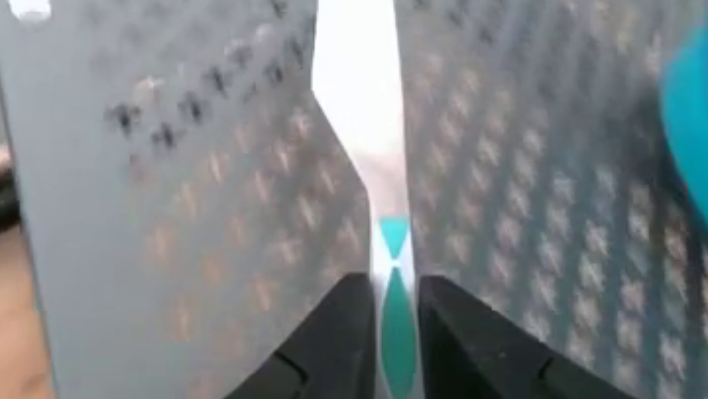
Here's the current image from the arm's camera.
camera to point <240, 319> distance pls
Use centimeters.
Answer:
11.8 centimetres
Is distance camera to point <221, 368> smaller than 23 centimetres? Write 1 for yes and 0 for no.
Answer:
1
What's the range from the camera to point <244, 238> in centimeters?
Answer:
12.8 centimetres
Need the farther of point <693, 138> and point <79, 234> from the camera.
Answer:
point <693, 138>
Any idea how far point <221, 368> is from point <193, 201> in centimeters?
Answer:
3.5 centimetres
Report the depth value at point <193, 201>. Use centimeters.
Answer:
12.9 centimetres
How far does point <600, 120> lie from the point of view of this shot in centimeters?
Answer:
18.2 centimetres
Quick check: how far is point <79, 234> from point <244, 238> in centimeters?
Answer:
3.1 centimetres
